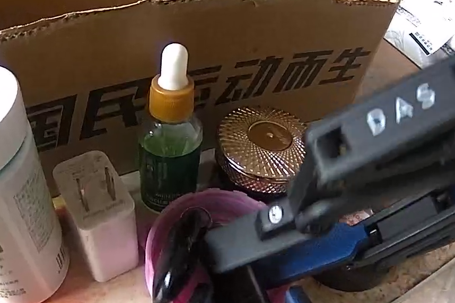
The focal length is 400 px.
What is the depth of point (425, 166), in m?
0.109
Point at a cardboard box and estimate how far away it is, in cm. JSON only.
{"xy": [278, 24], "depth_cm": 20.2}
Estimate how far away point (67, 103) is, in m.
0.171
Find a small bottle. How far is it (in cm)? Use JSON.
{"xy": [169, 141], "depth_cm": 18.5}
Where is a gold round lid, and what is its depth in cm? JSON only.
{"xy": [261, 141], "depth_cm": 21.3}
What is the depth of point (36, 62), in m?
0.144
